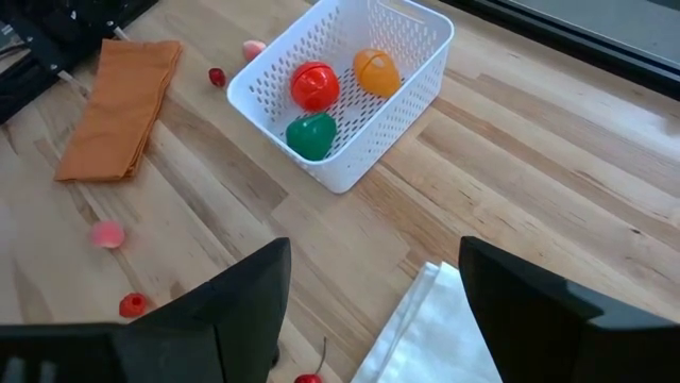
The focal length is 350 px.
> Distance the end effector must still advance to draw even with the pink ball @ x=107, y=234? Give it in meters. A rough figure will do.
0.24 m.
> how far r the fingers from the red cherry @ x=216, y=73
Give it in meters. A rough figure will do.
0.43 m.
> For alignment with the pink ball @ x=107, y=234, what lateral step should the arm take? Give it in meters. A rough figure will do.
0.27 m to the left.
